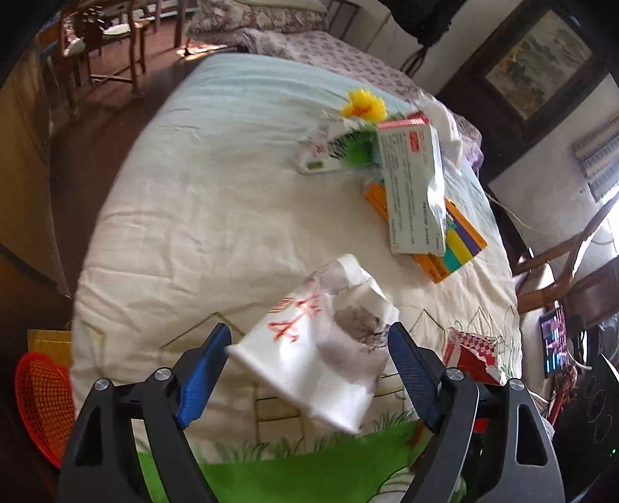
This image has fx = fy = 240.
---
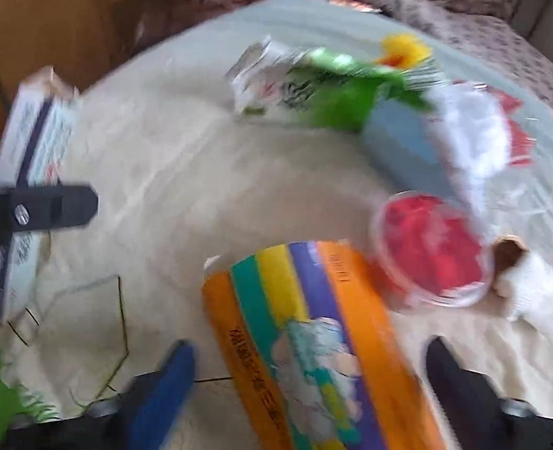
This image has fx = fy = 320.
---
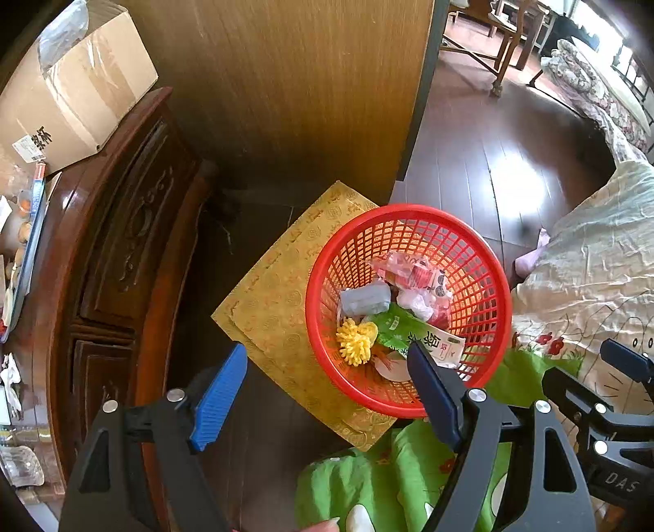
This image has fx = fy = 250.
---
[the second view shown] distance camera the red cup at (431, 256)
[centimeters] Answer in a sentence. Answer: The red cup at (431, 256) is at a depth of 12.3 centimeters.
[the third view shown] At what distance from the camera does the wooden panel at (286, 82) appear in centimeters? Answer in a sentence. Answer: In camera coordinates, the wooden panel at (286, 82) has a depth of 32.3 centimeters.
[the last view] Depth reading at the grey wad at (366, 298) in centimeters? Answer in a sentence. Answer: The depth of the grey wad at (366, 298) is 30.6 centimeters.
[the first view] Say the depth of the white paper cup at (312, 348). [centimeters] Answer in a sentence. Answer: The distance between the lens and the white paper cup at (312, 348) is 10.3 centimeters.
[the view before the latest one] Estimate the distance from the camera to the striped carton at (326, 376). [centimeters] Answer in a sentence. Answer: The estimated depth of the striped carton at (326, 376) from the camera is 9.3 centimeters.
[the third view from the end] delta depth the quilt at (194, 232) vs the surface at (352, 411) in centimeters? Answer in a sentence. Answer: The depth of the quilt at (194, 232) exceeds that of the surface at (352, 411) by 4.7 centimeters.
